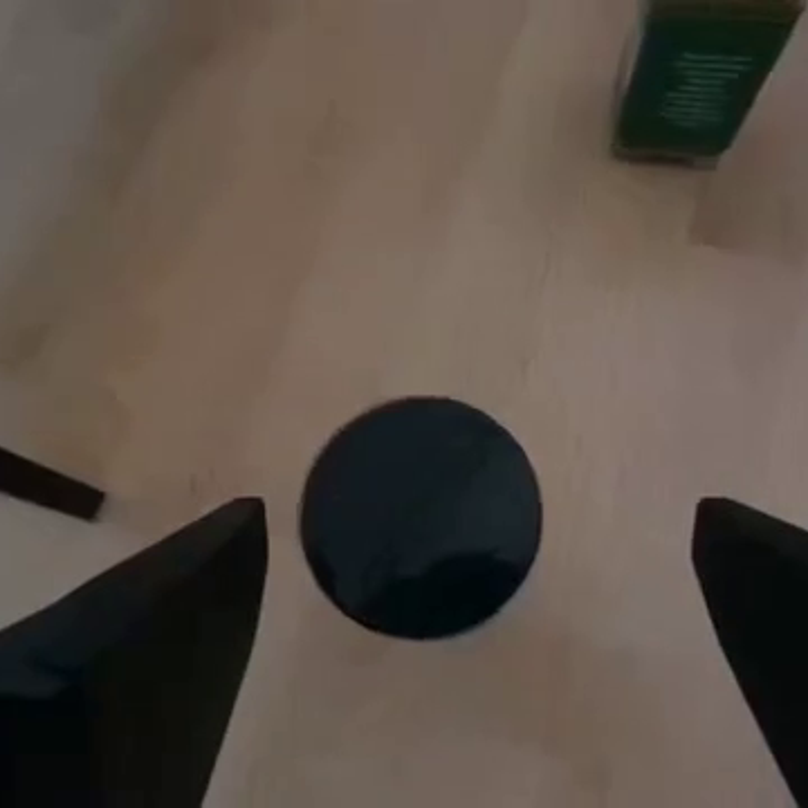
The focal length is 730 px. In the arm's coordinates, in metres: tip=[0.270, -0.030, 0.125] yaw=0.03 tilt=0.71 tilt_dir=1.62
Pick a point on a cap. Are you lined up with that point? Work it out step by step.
Cap: pixel (423, 517)
Spot straight below the gripper: (479, 557)
Error right in the picture ≈ -0.010 m
Error up in the picture ≈ 0.006 m
Picture right, in the arm's axes = (cos(yaw), sin(yaw)) = (cos(0.03), sin(0.03)) = (1.000, 0.030)
Picture up, in the arm's axes = (-sin(yaw), cos(yaw)) = (-0.030, 1.000)
Move = error right × picture right + error up × picture up = -0.010 × (1.000, 0.030) + 0.006 × (-0.030, 1.000) = (-0.010, 0.006) m
New position = tip + move = (0.270, -0.030) + (-0.010, 0.006) = (0.260, -0.024) m
Length of the move = √((-0.010)² + 0.006²) = 0.012 m
Lined up (within 0.02 m)? 0.012 < 0.02, so yes
